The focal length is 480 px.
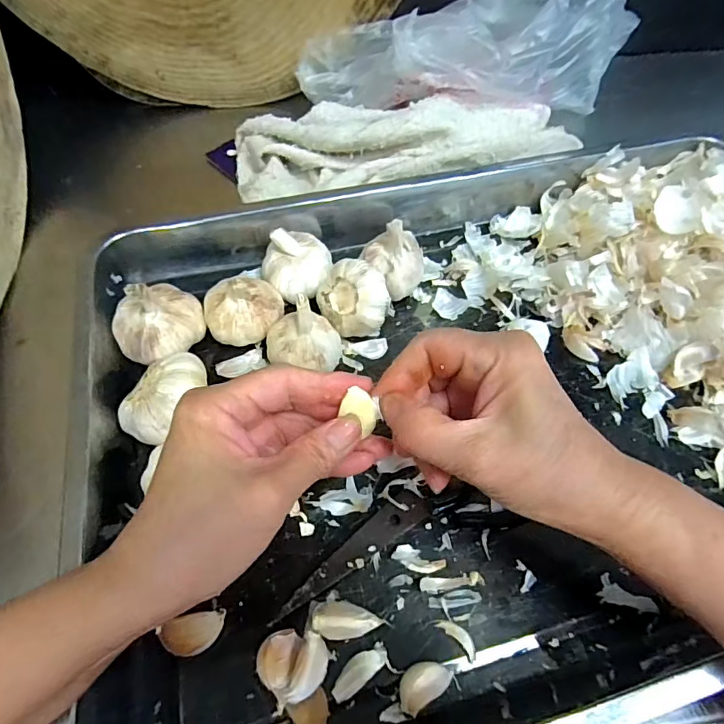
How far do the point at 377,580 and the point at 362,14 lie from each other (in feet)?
1.685

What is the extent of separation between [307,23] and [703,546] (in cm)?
54.0

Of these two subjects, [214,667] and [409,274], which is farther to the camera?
[409,274]

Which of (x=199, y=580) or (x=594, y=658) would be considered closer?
(x=199, y=580)

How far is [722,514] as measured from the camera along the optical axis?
21.3cm

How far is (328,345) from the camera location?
1.143ft

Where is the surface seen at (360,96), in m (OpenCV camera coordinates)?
(-0.001, -0.277, 0.500)

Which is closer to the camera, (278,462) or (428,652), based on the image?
(278,462)

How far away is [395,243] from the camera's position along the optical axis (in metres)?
0.362

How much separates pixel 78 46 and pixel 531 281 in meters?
0.496

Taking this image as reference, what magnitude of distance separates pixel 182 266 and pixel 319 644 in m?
0.308

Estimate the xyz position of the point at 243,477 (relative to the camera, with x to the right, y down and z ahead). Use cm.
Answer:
(-4.7, 4.6, 19.2)

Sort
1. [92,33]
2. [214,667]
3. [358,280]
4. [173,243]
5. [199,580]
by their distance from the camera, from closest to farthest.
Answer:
[199,580]
[214,667]
[358,280]
[173,243]
[92,33]

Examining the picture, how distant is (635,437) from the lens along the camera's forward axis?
0.343m

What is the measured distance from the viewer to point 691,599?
0.201m

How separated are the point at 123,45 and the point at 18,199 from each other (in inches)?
7.49

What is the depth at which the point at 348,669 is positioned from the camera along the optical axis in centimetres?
26.2

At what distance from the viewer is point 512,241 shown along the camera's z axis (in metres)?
0.433

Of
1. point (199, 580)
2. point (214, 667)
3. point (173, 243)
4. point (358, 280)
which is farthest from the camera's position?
point (173, 243)

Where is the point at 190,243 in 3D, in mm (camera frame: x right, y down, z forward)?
(-146, -101, 409)

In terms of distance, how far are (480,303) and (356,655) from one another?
0.272 m

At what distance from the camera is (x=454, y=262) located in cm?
41.4

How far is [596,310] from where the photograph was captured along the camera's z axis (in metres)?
0.385
